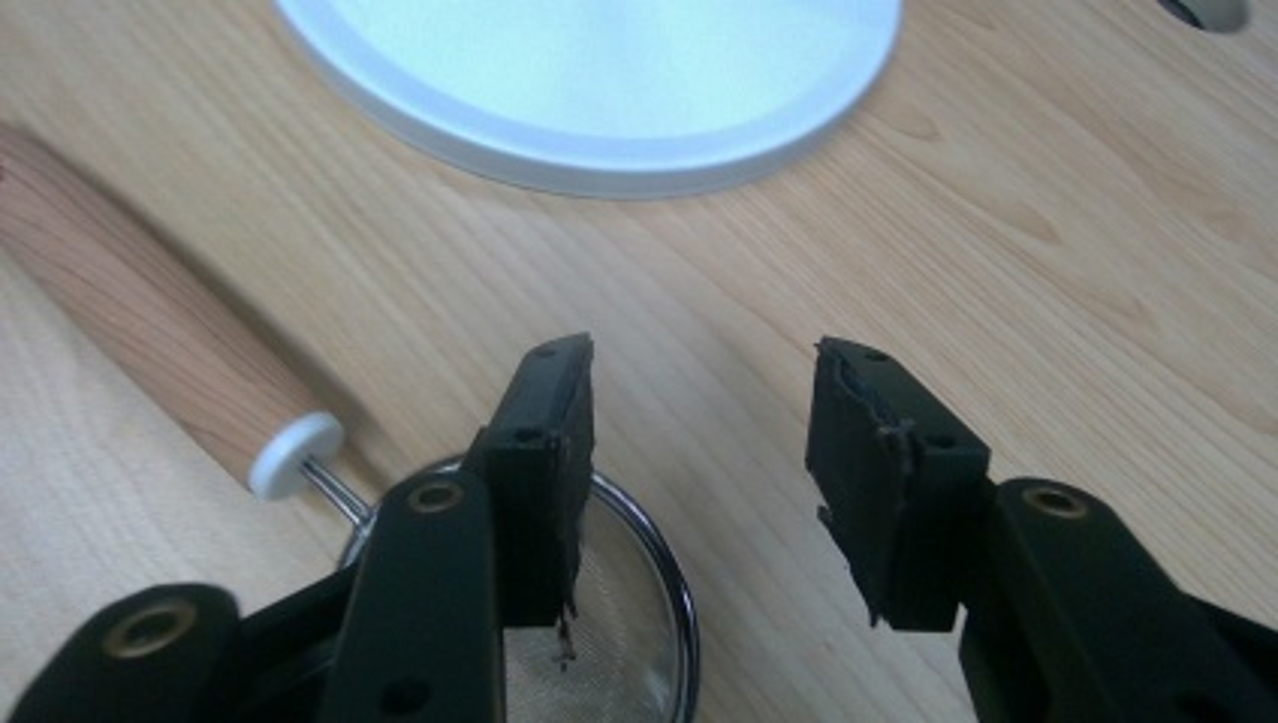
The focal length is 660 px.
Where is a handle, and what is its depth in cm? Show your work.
Position in the image: (143, 332)
Edges: (91, 335), (170, 253)
Size in pixels = sqrt((170 - 91)^2 + (335 - 253)^2) = 114 px
Physical size ≈ 2.4 cm
Depth = focal length * physical size / size in pixels = 660 * 2.4 / 114 = 13.9 cm
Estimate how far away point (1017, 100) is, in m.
0.226
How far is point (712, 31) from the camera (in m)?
0.200
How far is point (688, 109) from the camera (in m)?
0.187
